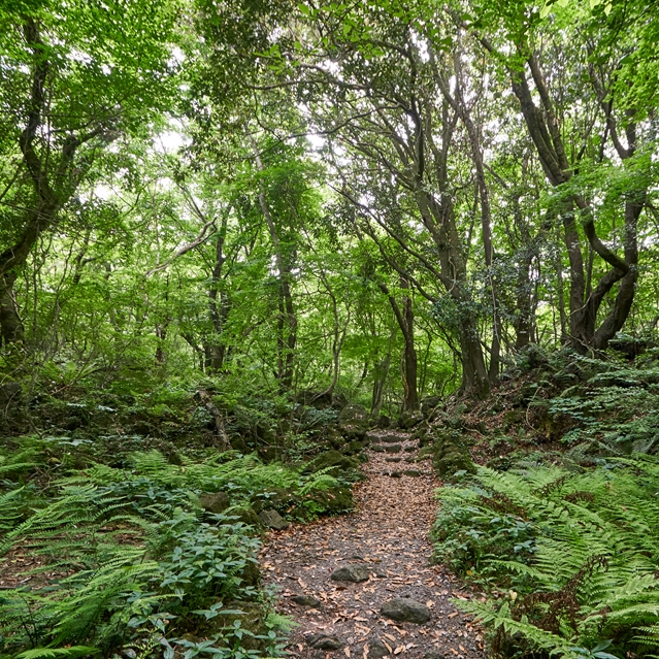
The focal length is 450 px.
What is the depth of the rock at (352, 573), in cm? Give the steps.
Edge pixels: (331, 574), (369, 574)
Real size ~ 40.1 cm
Size in the image = 369 - 331 = 38 px
Depth = focal length * real size / size in the image = 450 * 40.1 / 38 = 474.9 cm
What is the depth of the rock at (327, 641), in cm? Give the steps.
Edge pixels: (305, 641), (342, 644)
Real size ~ 29.3 cm
Size in the image = sqrt((342 - 305)**2 + (644 - 641)**2) = 37 px
Depth = focal length * real size / size in the image = 450 * 29.3 / 37 = 356.4 cm
